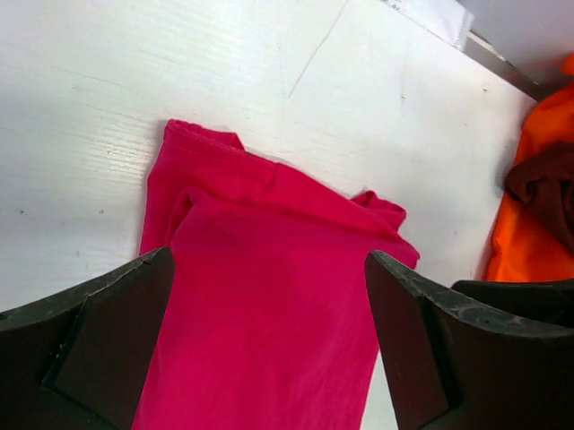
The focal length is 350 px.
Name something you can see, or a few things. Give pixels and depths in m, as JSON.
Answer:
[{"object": "red t-shirt", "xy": [270, 359], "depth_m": 0.241}]

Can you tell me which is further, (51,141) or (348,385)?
(348,385)

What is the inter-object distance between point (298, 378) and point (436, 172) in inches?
9.35

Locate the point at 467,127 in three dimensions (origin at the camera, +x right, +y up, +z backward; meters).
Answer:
(0.198, 0.096, -0.370)

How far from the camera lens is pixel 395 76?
30.5 cm

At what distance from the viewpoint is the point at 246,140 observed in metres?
0.241

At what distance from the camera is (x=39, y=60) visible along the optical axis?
0.176 metres

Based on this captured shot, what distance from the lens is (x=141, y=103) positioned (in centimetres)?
20.3

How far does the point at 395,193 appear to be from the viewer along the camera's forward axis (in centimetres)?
32.5

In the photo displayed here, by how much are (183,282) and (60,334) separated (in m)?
0.133

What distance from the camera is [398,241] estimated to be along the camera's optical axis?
1.005 feet

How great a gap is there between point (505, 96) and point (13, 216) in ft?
1.547

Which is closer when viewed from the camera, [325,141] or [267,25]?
[267,25]

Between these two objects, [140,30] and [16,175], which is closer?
[16,175]

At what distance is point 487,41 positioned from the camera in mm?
377

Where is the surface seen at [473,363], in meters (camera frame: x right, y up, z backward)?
(0.037, -0.027, -0.066)

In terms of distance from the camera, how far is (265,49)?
0.785 feet

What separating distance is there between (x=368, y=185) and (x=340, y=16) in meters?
0.136
